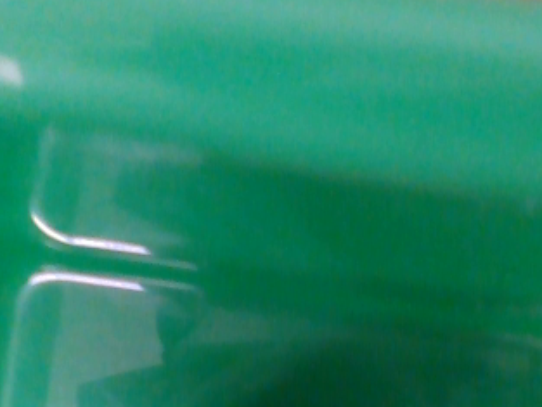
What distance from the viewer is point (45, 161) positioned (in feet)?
0.63

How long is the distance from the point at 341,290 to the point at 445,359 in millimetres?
23

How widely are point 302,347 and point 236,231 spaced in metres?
0.03

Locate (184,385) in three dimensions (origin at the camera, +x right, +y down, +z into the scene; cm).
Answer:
(-1.6, 3.4, 19.4)

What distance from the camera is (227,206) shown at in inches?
7.56

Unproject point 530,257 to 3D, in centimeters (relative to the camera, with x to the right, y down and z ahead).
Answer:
(4.7, 1.0, 18.9)

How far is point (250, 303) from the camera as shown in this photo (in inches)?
7.61

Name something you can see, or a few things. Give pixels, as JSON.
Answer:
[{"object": "green bin", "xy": [310, 75]}]

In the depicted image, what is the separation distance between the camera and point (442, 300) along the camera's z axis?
0.19 metres

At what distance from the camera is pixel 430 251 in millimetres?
190

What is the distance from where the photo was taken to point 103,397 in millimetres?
195

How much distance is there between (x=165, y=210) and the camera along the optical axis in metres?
0.19

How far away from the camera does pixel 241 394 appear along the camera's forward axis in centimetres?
19.4

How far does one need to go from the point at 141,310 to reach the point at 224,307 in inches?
0.61

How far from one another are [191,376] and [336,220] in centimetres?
4.0
